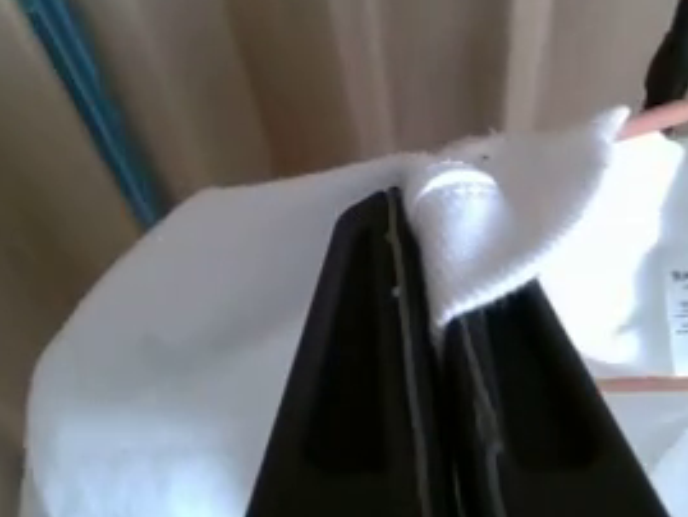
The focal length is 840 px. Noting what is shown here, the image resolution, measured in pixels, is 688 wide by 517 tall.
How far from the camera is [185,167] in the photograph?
33.10 inches

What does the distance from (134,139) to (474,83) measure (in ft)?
1.29

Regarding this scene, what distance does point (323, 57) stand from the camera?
82.9cm

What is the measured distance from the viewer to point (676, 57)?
0.63 meters

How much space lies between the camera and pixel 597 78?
1054mm

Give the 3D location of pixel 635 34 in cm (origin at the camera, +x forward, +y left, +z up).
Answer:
(99.2, -35.2, 27.0)

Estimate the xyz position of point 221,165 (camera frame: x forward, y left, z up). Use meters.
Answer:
(0.886, 0.131, 0.100)

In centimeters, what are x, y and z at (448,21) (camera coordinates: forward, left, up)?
(87.4, -11.1, 25.0)

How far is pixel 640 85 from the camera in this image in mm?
1061

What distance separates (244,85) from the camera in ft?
2.92

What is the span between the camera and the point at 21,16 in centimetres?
64.7

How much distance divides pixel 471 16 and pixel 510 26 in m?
0.04

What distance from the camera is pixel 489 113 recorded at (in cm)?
98.8

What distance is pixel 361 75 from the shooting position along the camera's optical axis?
0.88m

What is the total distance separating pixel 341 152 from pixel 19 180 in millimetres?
354
